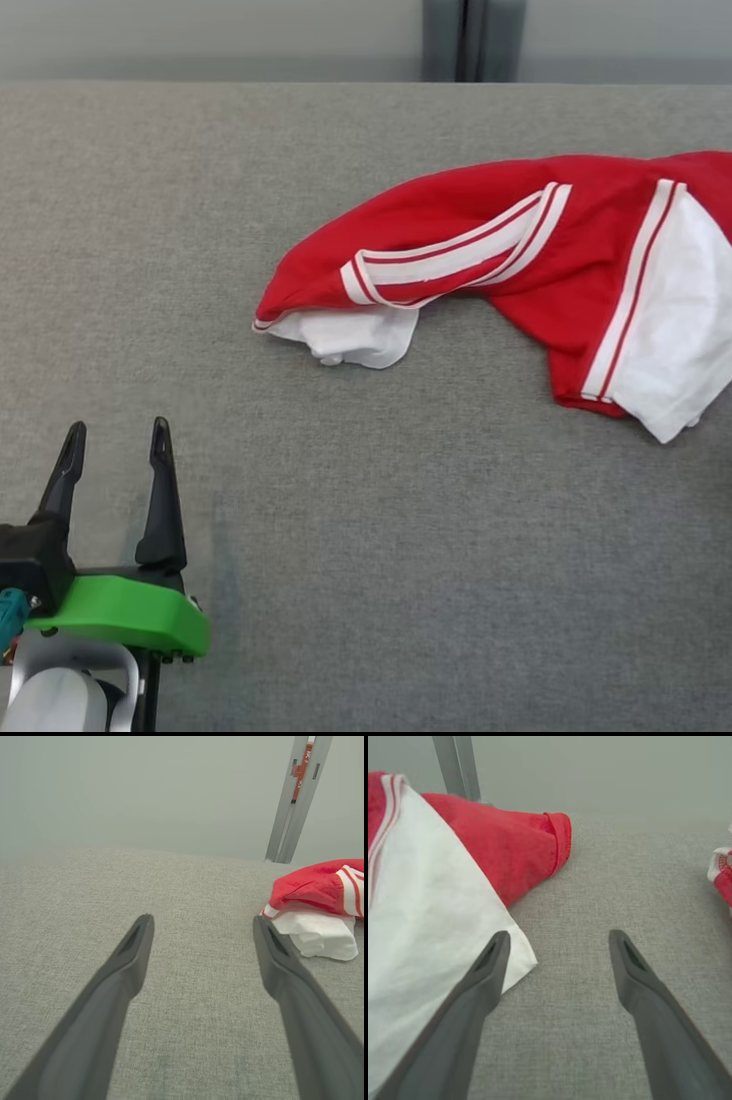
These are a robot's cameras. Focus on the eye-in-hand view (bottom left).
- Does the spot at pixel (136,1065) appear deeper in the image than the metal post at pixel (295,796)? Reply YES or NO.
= NO
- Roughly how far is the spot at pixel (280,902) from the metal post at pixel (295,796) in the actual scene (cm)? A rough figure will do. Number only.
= 53
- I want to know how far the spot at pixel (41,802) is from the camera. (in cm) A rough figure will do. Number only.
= 68
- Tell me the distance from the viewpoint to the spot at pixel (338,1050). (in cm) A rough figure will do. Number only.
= 5
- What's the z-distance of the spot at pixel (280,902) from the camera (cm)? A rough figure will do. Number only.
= 20
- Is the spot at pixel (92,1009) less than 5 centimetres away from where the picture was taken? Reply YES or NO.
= NO
